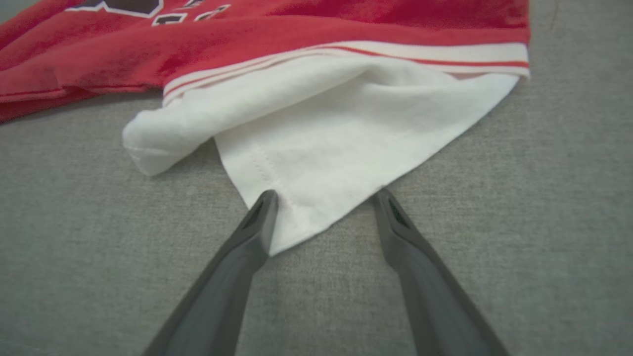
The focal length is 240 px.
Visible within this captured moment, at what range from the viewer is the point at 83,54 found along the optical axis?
0.119 meters

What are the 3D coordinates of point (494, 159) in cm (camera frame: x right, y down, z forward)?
(6.9, -0.7, 9.3)

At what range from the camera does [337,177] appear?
0.099 metres

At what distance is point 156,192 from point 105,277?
0.134 feet

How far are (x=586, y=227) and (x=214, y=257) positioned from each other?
0.125 metres

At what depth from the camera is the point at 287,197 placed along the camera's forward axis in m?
0.100

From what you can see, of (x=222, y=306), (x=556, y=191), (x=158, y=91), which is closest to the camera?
(x=222, y=306)

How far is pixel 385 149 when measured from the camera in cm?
10.1

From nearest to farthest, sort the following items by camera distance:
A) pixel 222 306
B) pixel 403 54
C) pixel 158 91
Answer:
pixel 222 306 < pixel 403 54 < pixel 158 91

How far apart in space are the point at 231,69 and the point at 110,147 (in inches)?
2.98

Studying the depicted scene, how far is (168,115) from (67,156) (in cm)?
8.2

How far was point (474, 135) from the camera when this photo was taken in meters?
0.097

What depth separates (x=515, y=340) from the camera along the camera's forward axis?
73mm

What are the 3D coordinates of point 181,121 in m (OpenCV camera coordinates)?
(-0.052, -0.022, 0.094)

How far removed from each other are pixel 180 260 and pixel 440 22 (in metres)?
0.158

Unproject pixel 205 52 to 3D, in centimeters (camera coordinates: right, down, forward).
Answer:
(-5.4, -6.1, 11.8)

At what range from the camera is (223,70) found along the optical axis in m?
0.112

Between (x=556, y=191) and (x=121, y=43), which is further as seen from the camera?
(x=121, y=43)

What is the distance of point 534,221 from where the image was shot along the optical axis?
83 millimetres

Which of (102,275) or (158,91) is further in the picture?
(158,91)

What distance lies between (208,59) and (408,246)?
4.75 inches

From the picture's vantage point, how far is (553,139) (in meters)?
0.093
